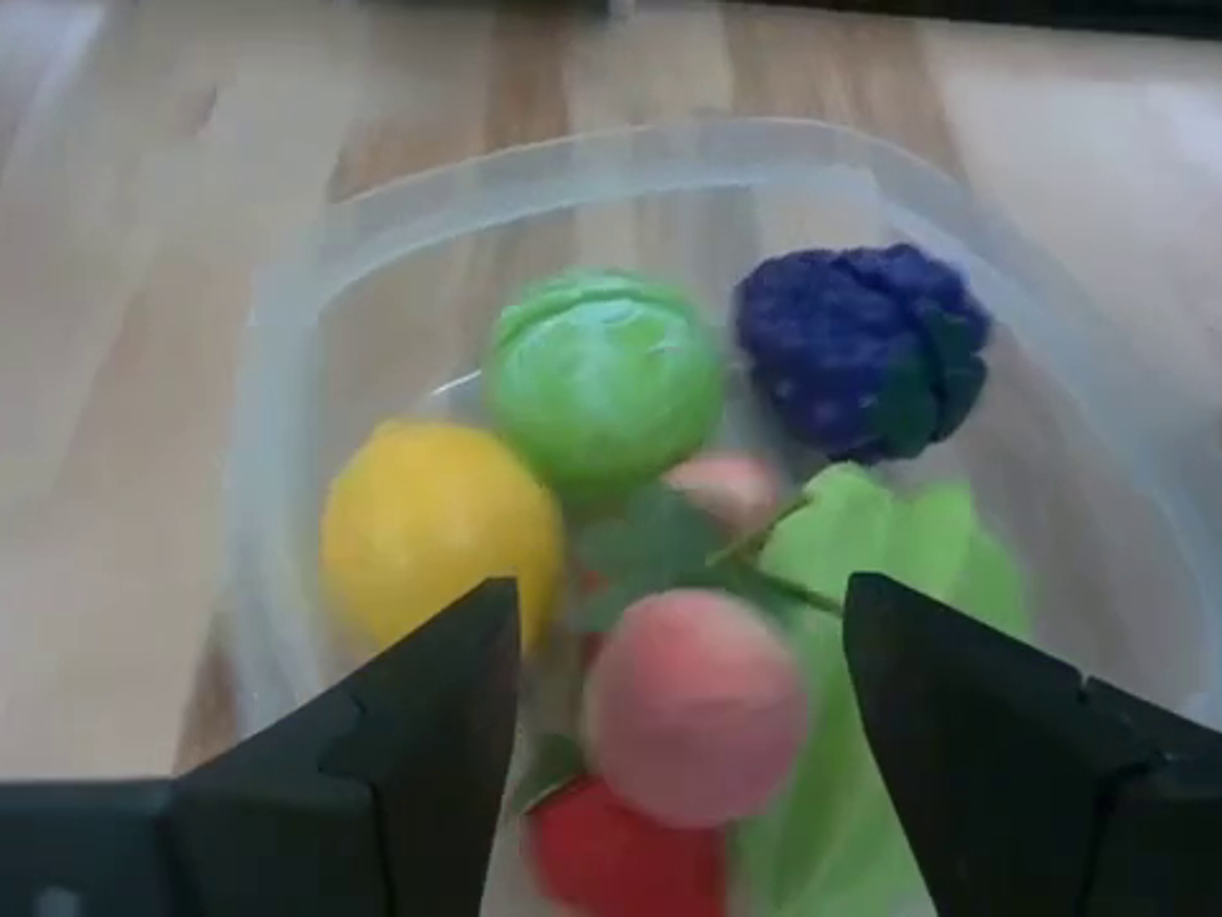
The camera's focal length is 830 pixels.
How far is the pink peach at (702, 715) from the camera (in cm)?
12.3
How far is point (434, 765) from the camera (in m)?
0.07
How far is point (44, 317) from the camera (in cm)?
21.3
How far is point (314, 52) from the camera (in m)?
0.29
